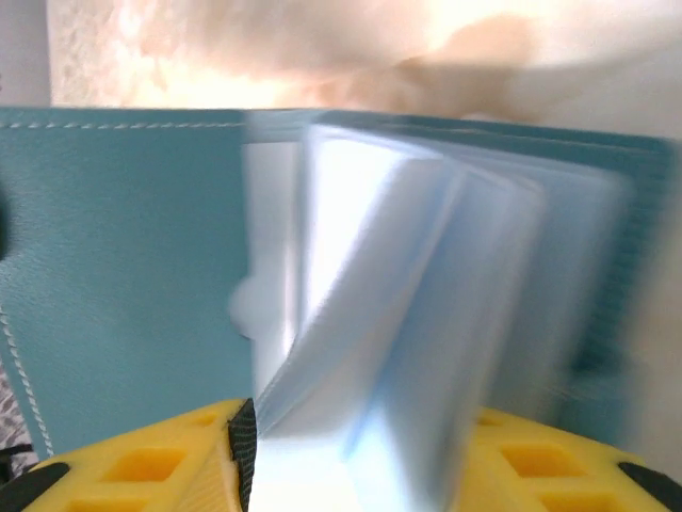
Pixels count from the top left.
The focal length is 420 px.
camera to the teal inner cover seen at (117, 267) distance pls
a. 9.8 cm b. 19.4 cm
a
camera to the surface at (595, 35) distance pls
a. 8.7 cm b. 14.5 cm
a
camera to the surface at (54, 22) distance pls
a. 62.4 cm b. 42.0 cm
b
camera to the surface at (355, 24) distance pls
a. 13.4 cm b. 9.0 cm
a
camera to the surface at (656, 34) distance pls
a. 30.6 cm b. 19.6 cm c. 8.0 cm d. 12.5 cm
c
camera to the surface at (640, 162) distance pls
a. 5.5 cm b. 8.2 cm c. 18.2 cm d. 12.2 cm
b
